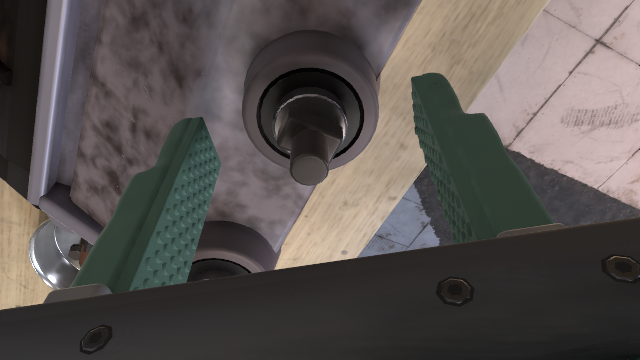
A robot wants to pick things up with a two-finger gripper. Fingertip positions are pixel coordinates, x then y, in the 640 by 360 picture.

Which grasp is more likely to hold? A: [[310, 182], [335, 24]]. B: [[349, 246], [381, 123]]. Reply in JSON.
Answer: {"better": "A", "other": "misses"}

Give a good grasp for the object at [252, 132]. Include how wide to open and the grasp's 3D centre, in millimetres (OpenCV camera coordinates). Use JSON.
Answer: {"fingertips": [[223, 73], [389, 152]], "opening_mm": 63, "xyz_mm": [-3, -22, 153]}

